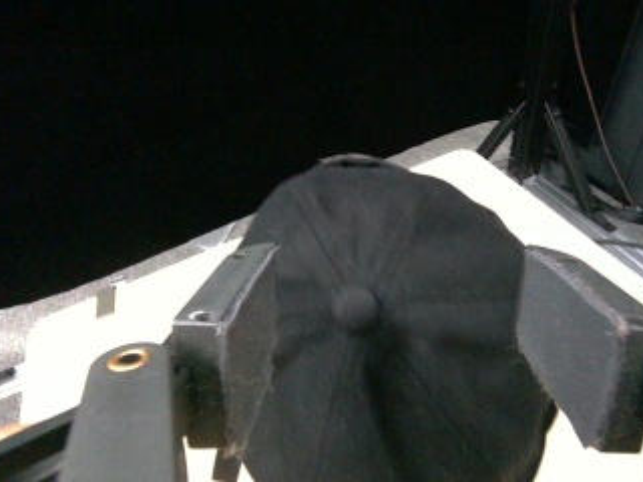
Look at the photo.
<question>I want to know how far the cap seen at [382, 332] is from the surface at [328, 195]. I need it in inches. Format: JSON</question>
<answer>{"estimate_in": 2.5}</answer>
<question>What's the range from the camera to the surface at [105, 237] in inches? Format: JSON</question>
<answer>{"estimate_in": 45.7}</answer>
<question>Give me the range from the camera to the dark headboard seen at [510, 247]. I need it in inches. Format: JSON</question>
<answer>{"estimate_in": null}</answer>
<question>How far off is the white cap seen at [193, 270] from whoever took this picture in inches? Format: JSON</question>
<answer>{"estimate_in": null}</answer>
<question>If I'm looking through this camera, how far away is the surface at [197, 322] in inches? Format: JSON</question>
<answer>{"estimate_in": 2.9}</answer>
